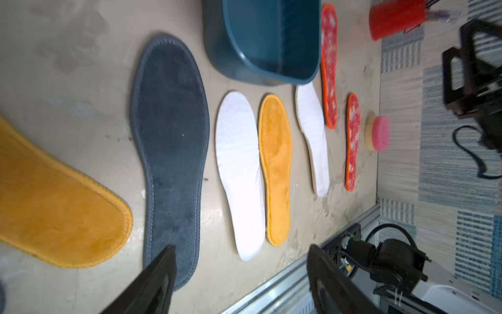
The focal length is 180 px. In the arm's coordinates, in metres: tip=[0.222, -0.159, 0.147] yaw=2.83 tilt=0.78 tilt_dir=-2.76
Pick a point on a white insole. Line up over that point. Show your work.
White insole: at (238, 153)
Spot straight below the gripper: (174, 201)
Error right in the picture ≈ 0.088 m
Error up in the picture ≈ 0.049 m
Picture right, in the arm's axes = (cos(yaw), sin(yaw)) = (cos(2.83), sin(2.83)) = (-0.952, 0.307)
Picture up, in the arm's axes = (-sin(yaw), cos(yaw)) = (-0.307, -0.952)
Move = error right × picture right + error up × picture up = 0.088 × (-0.952, 0.307) + 0.049 × (-0.307, -0.952) = (-0.099, -0.020) m
Target = tip + move = (0.222, -0.159) + (-0.099, -0.020) = (0.123, -0.179) m
Length of the move = √((-0.099)² + (-0.020)²) = 0.101 m
Lined up before moving (within 0.02 m)? 0.101 ≥ 0.02, so no
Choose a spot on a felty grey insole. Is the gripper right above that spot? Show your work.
Felty grey insole: at (170, 115)
Spot straight below the gripper: (174, 201)
Error right in the picture ≈ -0.005 m
Error up in the picture ≈ 0.088 m
Picture right, in the arm's axes = (cos(yaw), sin(yaw)) = (cos(2.83), sin(2.83)) = (-0.952, 0.307)
Picture up, in the arm's axes = (-sin(yaw), cos(yaw)) = (-0.307, -0.952)
Move = error right × picture right + error up × picture up = -0.005 × (-0.952, 0.307) + 0.088 × (-0.307, -0.952) = (-0.022, -0.085) m
Target = tip + move = (0.222, -0.159) + (-0.022, -0.085) = (0.200, -0.244) m
Length of the move = √((-0.022)² + (-0.085)²) = 0.088 m
Lined up (within 0.02 m)? 0.088 ≥ 0.02, so no
